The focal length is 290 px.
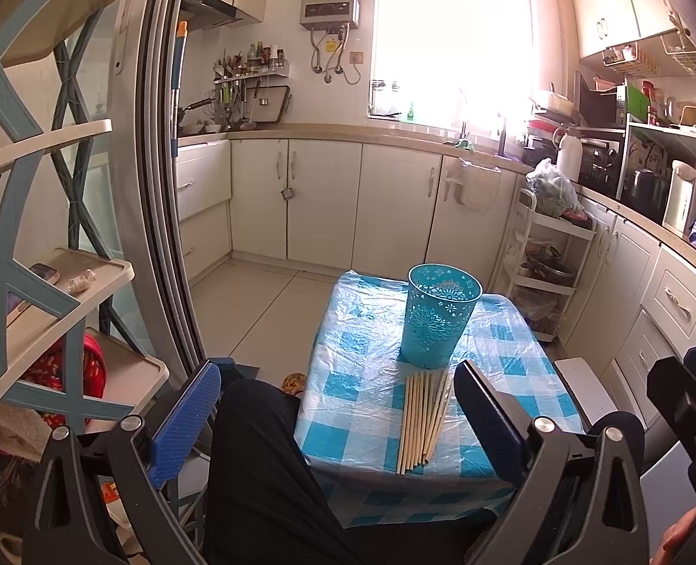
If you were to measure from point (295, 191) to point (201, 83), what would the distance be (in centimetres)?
120.8

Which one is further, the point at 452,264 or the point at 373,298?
the point at 452,264

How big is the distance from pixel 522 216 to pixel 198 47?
224.1cm

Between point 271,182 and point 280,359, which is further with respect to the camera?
point 271,182

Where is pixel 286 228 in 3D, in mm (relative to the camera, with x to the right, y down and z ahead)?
(-328, -290, 1520)

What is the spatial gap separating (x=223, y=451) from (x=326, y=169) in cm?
127.6

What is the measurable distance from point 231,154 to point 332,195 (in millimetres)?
603

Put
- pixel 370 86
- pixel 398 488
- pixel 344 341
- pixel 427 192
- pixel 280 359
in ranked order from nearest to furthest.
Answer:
pixel 398 488
pixel 344 341
pixel 280 359
pixel 427 192
pixel 370 86

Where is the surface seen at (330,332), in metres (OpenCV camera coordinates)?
(-0.034, 0.098, 0.570)

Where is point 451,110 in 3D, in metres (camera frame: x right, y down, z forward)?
(0.666, -1.074, 1.518)

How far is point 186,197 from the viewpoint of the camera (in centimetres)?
112.4

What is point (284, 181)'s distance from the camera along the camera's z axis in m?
1.39

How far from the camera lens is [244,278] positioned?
1.53 m

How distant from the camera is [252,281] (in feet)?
4.99

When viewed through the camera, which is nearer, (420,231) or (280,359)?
(280,359)

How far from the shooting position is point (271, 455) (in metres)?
0.29

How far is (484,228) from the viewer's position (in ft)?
4.15

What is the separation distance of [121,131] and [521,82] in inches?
82.18

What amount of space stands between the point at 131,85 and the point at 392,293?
2.234 feet

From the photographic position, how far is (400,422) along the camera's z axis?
1.305 feet

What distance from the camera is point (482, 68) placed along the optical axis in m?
1.33

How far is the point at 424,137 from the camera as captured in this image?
5.239 ft

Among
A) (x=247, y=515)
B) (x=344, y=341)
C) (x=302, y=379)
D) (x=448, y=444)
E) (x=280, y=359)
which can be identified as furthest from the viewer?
(x=280, y=359)
